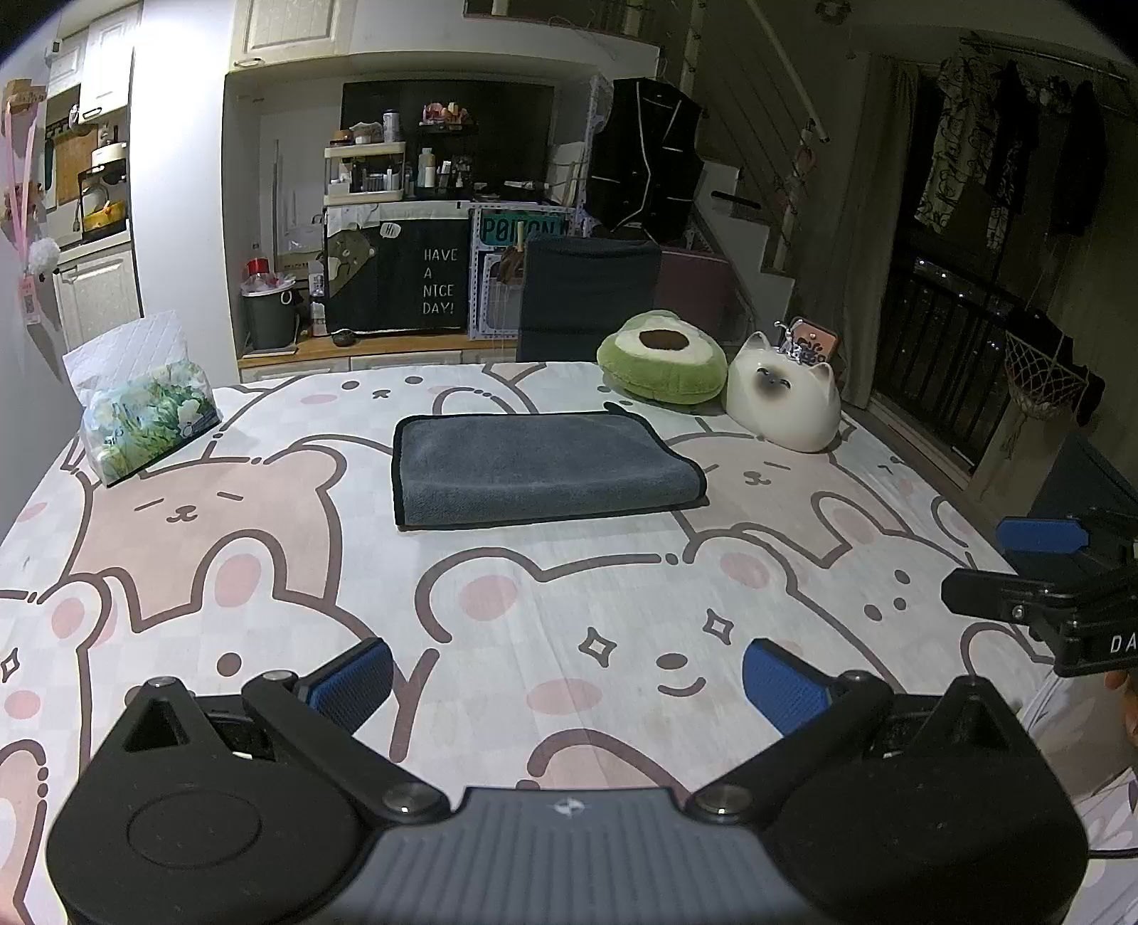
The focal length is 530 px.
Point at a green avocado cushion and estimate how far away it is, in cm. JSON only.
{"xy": [661, 354], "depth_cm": 65.4}
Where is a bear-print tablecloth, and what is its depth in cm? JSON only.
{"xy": [498, 604], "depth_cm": 39.9}
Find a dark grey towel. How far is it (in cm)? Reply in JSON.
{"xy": [540, 469], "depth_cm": 52.5}
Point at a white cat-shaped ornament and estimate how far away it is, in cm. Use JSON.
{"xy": [782, 398], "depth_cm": 62.7}
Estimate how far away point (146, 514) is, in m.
0.416
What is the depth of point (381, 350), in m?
2.055
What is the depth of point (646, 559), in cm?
45.8
